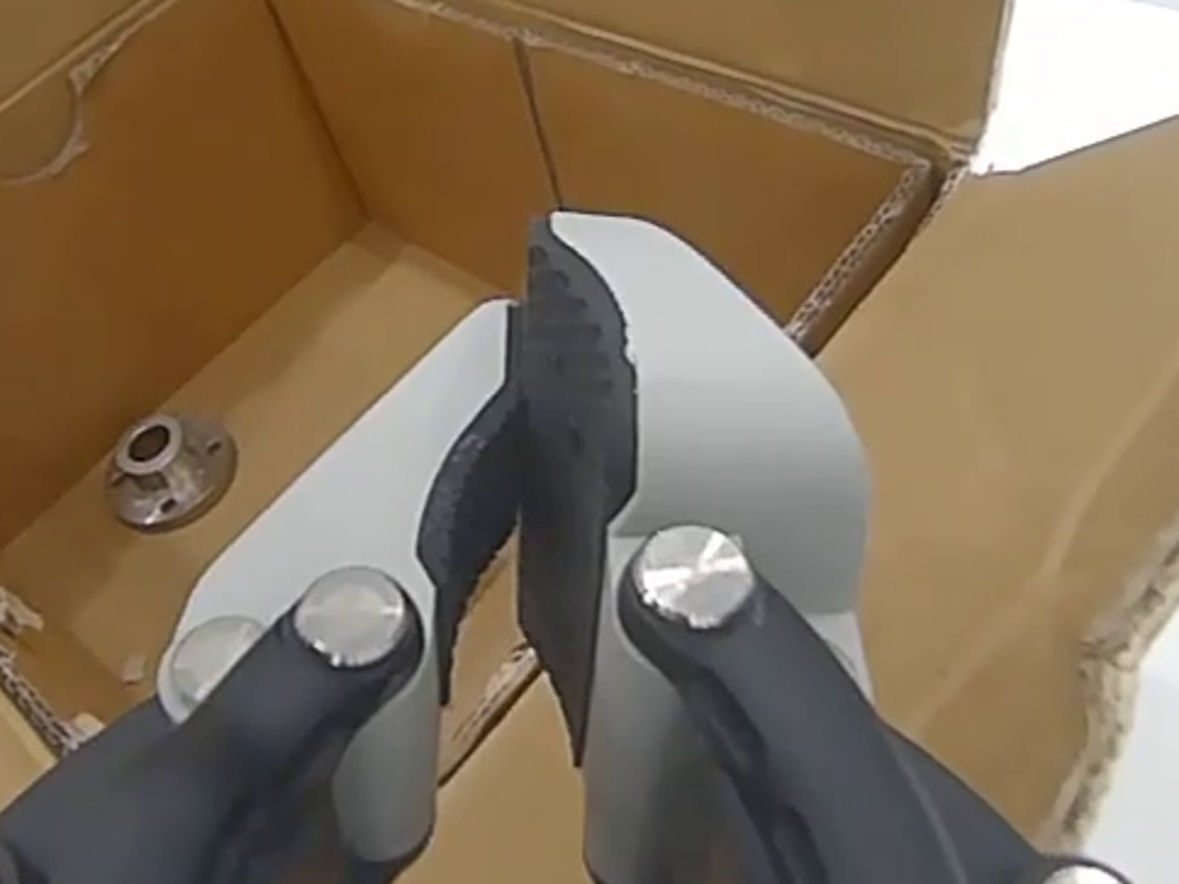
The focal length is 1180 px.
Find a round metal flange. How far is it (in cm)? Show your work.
Pixel: (164, 466)
Endpoints: (108, 471), (232, 471)
Size in pixels = 232 − 108 = 124 px
Physical size ≈ 4.9 cm
Distance from the camera = focal length × physical size / size in pixels = 1180 × 4.9 / 124 = 46.6 cm
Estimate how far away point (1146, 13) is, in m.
0.54
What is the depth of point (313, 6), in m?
0.44
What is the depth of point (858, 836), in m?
0.07
